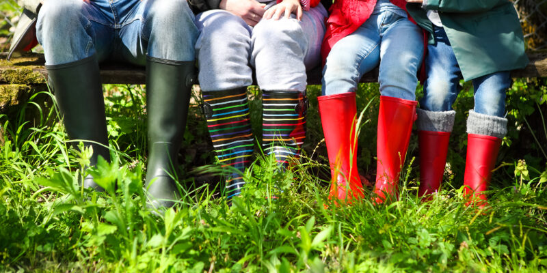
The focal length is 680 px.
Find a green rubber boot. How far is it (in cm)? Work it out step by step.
Location: (165, 125)
Edge pixels: (160, 207), (171, 61)
Size in pixels = √((171 − 160)² + (207 − 61)²) = 146 px
Real size ≈ 37.2 cm
Distance = focal length × real size / size in pixels = 680 × 37.2 / 146 = 173.3 cm
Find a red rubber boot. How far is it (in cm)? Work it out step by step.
Location: (342, 144)
Edge pixels: (336, 95), (347, 203)
Size in pixels = √((347 − 336)² + (203 − 95)²) = 109 px
Real size ≈ 27.4 cm
Distance = focal length × real size / size in pixels = 680 × 27.4 / 109 = 170.9 cm
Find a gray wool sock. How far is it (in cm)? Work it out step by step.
Location: (486, 125)
Edge pixels: (467, 121), (507, 129)
Size in pixels = √((507 − 467)² + (129 − 121)²) = 41 px
Real size ≈ 10.1 cm
Distance = focal length × real size / size in pixels = 680 × 10.1 / 41 = 167.5 cm
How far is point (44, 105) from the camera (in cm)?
194.4
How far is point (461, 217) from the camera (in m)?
1.532
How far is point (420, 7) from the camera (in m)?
1.770
